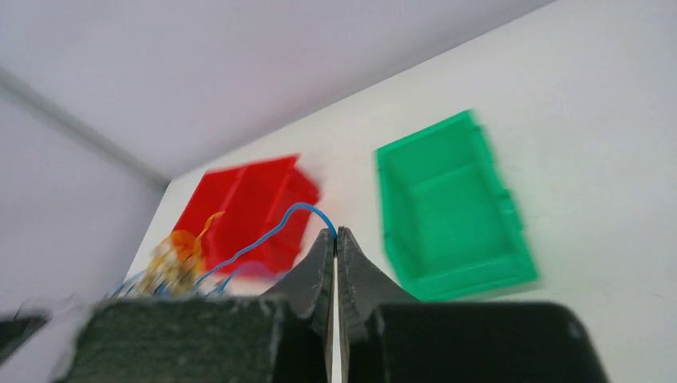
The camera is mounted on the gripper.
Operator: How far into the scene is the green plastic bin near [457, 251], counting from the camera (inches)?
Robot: 14.8 inches
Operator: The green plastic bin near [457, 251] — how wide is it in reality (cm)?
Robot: 12.1 centimetres
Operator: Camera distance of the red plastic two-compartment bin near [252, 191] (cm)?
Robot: 57.5 centimetres
